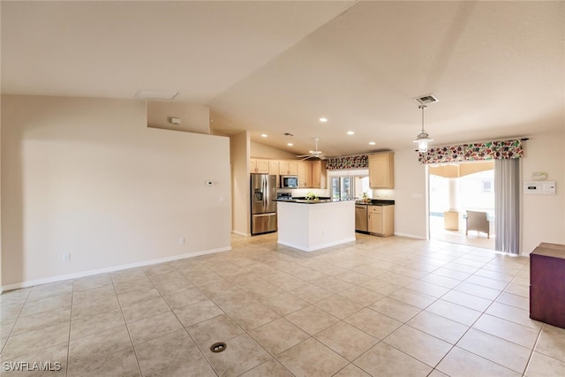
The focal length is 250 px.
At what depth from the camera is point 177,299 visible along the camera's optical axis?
3291mm

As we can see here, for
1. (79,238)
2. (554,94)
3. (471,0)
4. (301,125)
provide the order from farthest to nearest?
(301,125)
(79,238)
(554,94)
(471,0)

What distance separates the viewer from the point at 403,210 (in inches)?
280

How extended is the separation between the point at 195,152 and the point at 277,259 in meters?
2.81

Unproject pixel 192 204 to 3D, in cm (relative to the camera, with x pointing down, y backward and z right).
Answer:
(33, -523, -190)

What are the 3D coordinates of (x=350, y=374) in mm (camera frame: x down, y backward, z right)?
(1456, -1942, 535)

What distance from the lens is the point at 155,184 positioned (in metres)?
4.79

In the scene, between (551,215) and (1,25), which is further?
(551,215)

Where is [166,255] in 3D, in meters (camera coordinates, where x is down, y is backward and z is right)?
(1.33, -4.91, -2.30)

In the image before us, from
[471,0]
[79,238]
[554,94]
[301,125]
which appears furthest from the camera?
[301,125]

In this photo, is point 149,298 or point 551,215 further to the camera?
point 551,215

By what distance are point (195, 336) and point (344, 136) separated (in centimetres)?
544

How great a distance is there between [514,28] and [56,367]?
4.95 m

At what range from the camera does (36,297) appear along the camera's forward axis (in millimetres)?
3418

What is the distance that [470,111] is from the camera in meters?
4.06

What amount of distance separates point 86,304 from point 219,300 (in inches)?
66.6

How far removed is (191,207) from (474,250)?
6296 millimetres

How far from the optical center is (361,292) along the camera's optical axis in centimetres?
344

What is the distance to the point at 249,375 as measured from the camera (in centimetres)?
195

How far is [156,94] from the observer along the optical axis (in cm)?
429

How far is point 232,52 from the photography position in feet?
9.73

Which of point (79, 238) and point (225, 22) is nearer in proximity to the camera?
point (225, 22)

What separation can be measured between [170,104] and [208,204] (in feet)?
7.39
